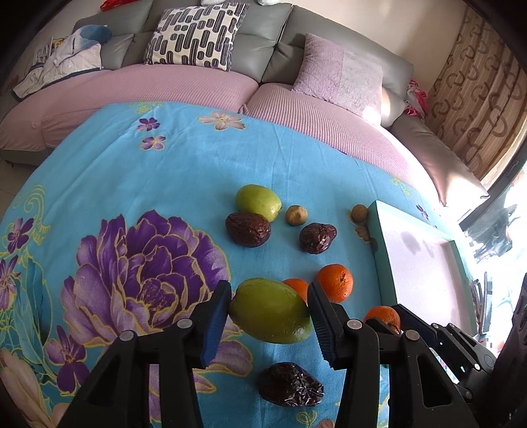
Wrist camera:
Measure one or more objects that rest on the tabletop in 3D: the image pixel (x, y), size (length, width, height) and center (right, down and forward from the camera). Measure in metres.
1. dark red dried date: [283, 384]; [0.057, 0.033, 0.029]; [0.020, 0.128, 0.108] m
2. dark red dried date: [246, 229]; [0.043, 0.027, 0.024]; [-0.016, 0.016, 0.191] m
3. dark red dried date: [315, 238]; [0.047, 0.031, 0.026]; [0.061, 0.027, 0.210] m

